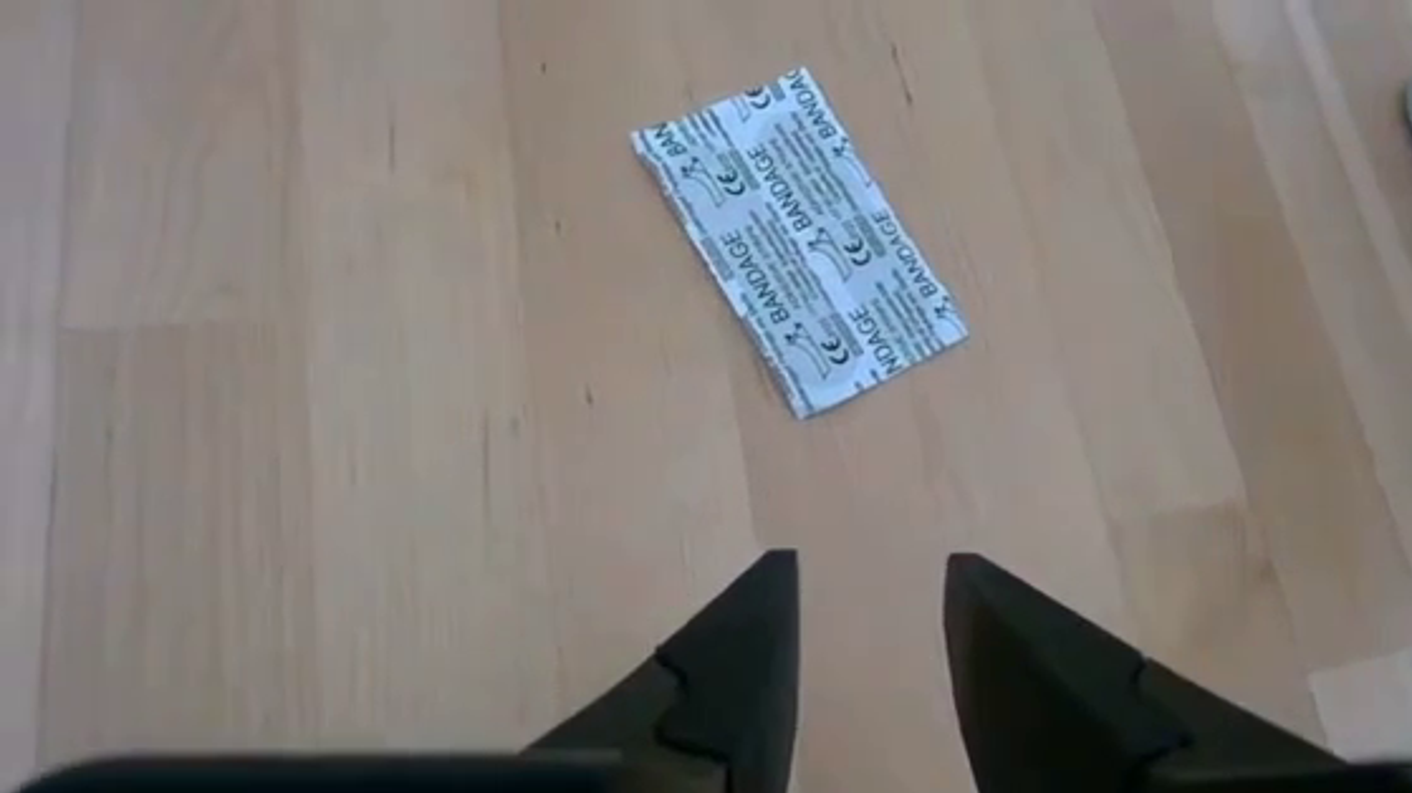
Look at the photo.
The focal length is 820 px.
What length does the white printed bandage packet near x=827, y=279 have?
I'd say 90 mm.

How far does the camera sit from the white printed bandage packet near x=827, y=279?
The white printed bandage packet near x=827, y=279 sits about 219 mm away.

